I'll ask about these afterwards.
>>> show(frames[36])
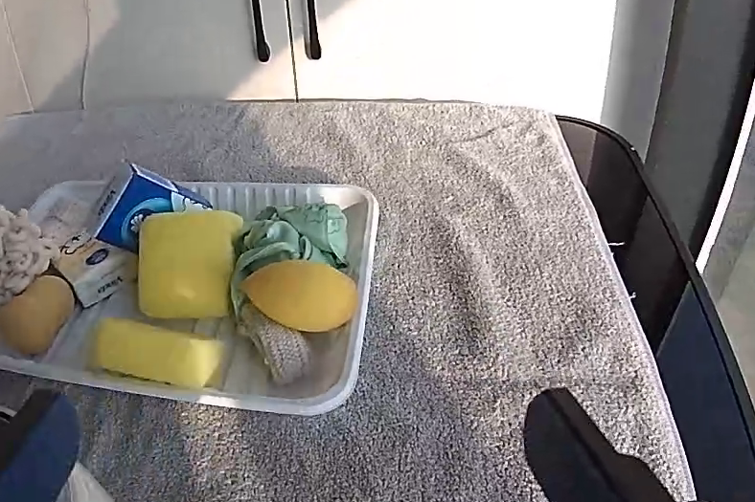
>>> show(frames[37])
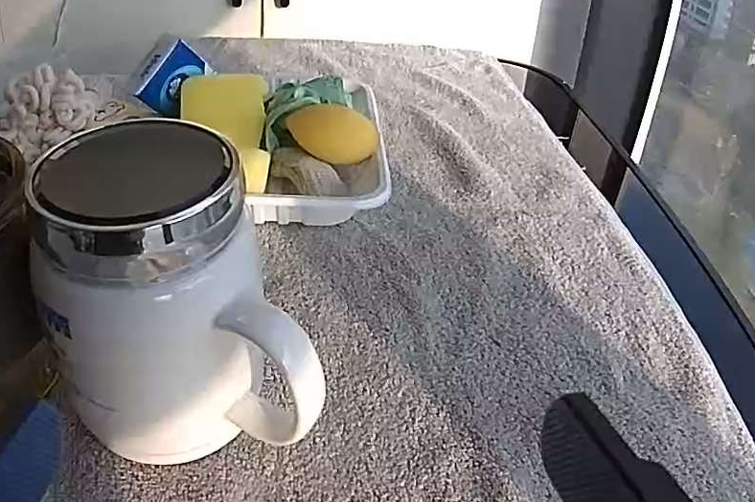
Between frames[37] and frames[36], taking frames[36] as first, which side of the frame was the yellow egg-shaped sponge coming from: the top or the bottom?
the bottom

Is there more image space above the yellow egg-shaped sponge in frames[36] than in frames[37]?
yes

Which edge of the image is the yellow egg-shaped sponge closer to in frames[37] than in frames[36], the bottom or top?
top

